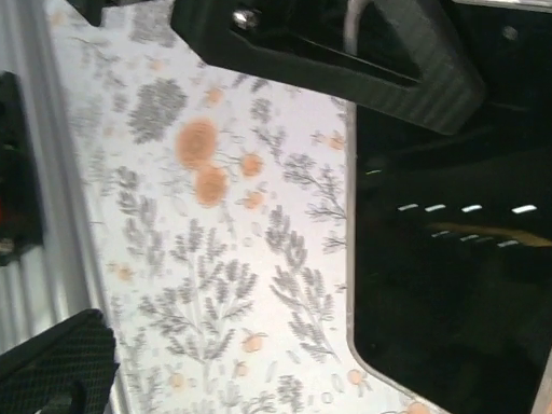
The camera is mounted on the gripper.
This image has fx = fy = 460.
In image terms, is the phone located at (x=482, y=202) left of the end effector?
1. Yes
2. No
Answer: 2
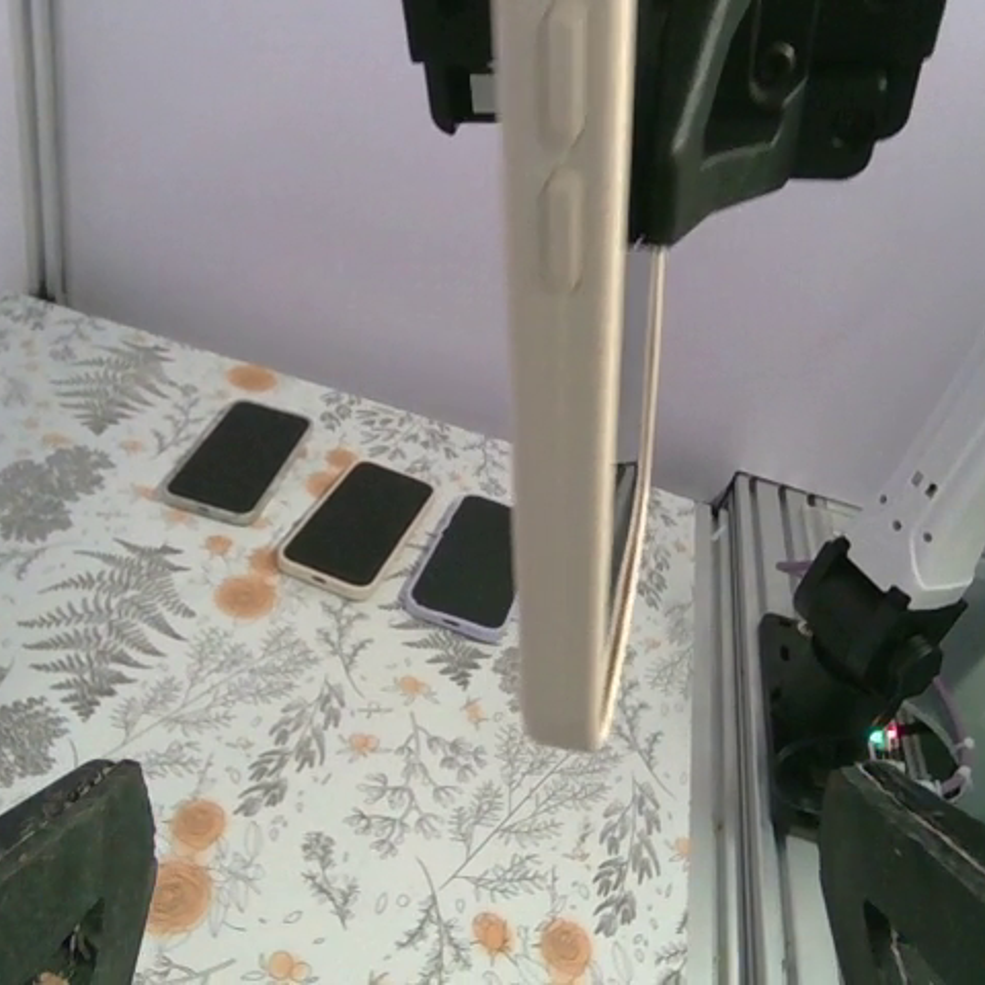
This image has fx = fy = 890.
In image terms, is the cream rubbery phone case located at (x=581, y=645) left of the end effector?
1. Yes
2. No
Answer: 2
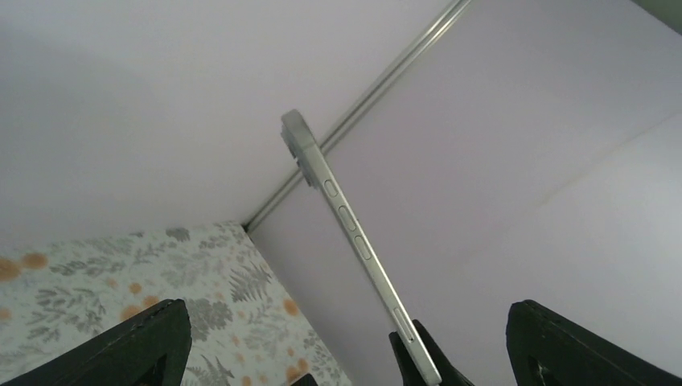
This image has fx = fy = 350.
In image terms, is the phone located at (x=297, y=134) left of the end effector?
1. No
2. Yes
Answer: 2
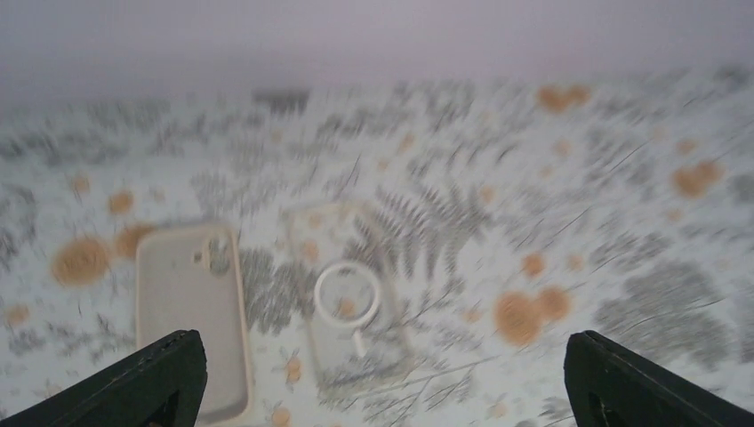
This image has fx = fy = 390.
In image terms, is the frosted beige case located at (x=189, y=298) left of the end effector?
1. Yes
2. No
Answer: 1
